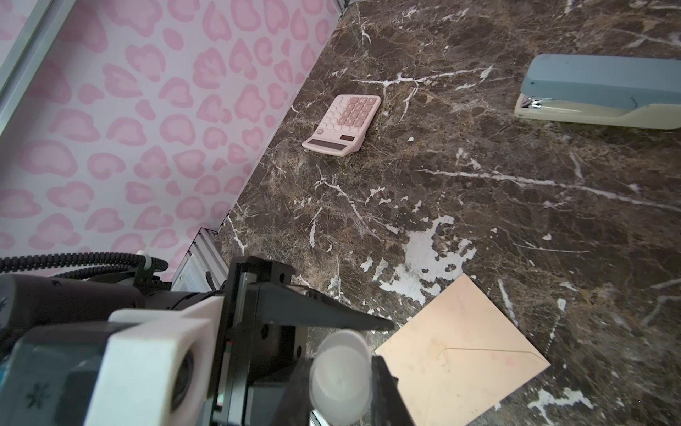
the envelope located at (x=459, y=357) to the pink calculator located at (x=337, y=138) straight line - 38.1 centimeters
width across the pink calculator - 14.5 centimeters
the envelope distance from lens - 28.4 centimeters
